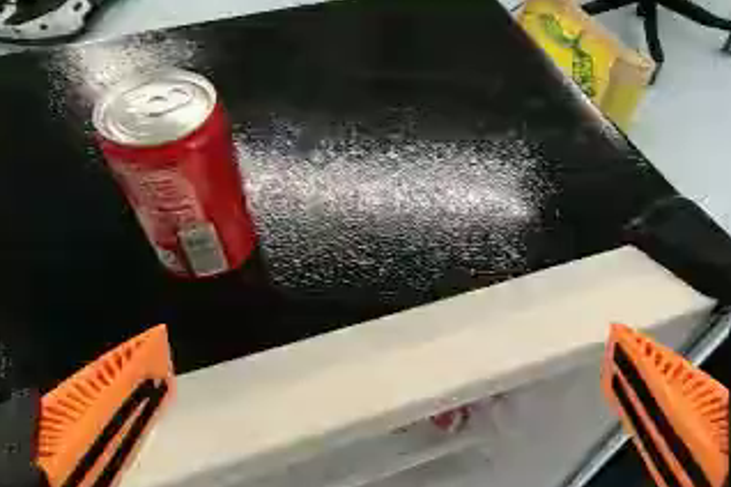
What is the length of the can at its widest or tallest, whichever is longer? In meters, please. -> 0.108 m
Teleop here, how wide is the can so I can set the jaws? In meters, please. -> 0.055 m
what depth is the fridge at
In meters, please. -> 0.445 m
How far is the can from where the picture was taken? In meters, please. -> 0.247 m
